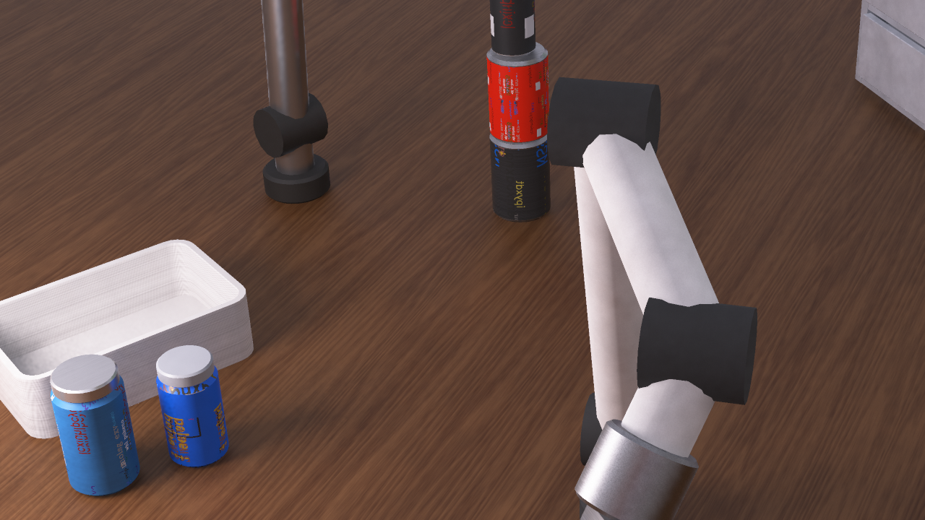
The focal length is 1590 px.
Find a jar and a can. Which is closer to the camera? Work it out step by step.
Jar: pixel (191, 406), depth: about 156.3 cm
Can: pixel (520, 180), depth: about 196.9 cm
Depths: 156.3 < 196.9
Closer: jar
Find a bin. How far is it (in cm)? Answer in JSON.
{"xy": [115, 318], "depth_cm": 184.8}
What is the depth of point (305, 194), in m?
2.065
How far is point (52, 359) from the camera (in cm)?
178.5
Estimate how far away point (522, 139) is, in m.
1.939
